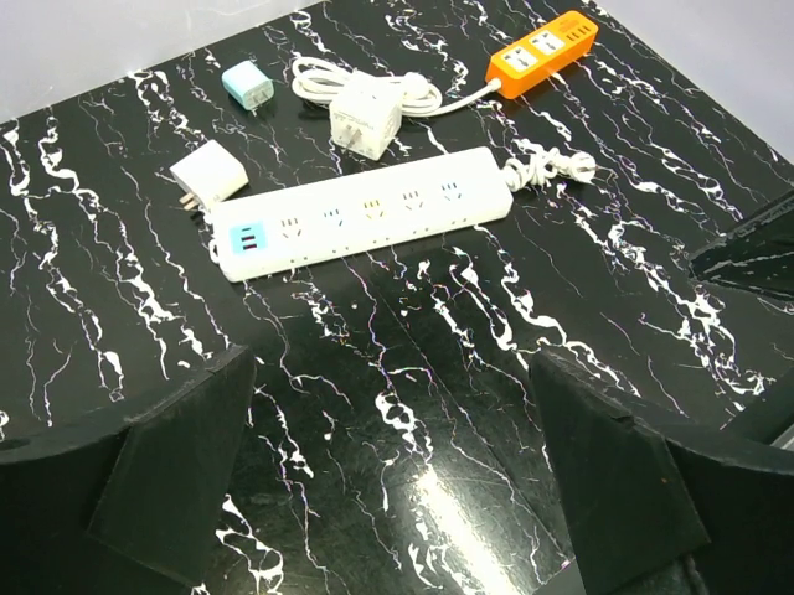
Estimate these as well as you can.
Query: With pixel x growing to the right, is the x of the flat white plug adapter minus the x of the white cube plug negative or positive?
Result: Negative
Query: From the camera's view, the long white plastic power strip is on which side of the flat white plug adapter: right or left?
Result: Right
